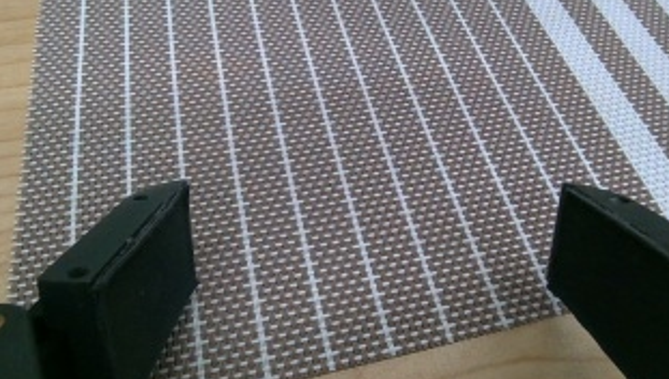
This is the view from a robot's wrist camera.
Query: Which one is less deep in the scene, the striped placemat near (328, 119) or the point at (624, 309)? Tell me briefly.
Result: The nearer one is the point at (624, 309).
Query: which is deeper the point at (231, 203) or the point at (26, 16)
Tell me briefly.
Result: Farther: the point at (26, 16)
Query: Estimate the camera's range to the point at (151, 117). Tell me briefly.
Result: About 0.124 meters.
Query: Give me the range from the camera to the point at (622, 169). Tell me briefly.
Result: That's 0.123 meters.
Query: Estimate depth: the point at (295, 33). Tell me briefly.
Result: Approximately 0.142 meters.
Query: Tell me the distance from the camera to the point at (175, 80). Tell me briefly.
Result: Somewhere near 0.131 meters.
